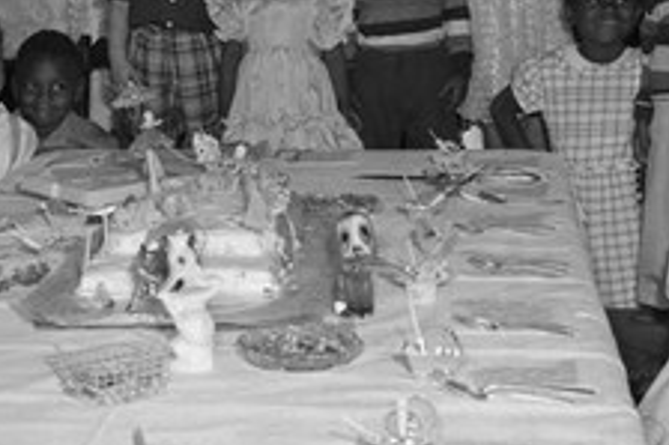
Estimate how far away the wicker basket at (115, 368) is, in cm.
225.2
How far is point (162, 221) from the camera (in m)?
2.746
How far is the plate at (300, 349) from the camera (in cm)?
238.7
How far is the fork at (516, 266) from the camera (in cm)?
290.6
